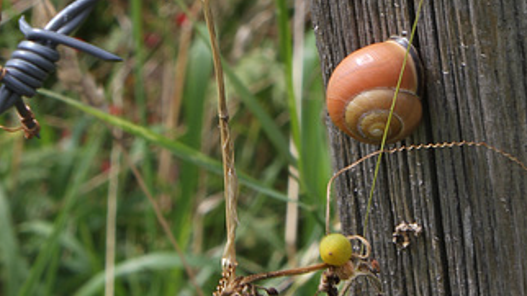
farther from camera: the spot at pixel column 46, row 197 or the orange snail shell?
The spot at pixel column 46, row 197
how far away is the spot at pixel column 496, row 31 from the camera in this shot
266 millimetres
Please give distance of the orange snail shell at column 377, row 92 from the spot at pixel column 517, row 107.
30 millimetres
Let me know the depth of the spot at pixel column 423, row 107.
273 millimetres
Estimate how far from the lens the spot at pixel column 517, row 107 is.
269 millimetres
